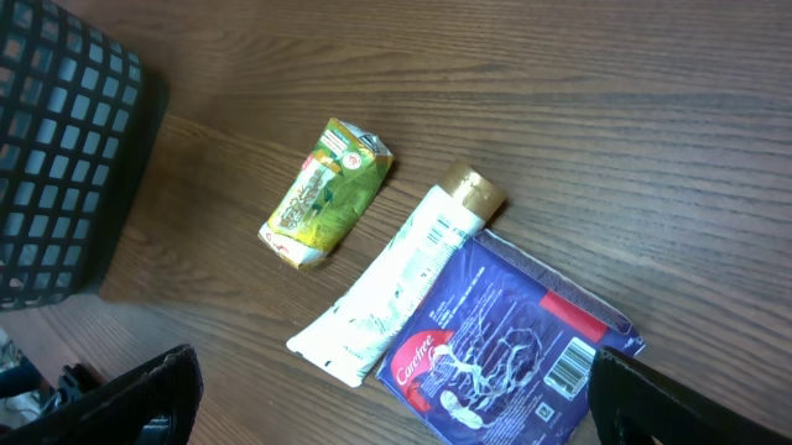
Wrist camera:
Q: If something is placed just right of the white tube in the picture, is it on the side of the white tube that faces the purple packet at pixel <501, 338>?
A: yes
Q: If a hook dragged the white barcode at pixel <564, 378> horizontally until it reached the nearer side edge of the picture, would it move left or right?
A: right
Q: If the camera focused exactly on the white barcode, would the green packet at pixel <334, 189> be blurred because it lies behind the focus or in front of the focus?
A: behind the focus
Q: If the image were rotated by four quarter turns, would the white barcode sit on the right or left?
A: right
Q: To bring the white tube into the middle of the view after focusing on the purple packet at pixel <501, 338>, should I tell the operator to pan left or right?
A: left
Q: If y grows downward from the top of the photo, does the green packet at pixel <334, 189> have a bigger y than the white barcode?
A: no
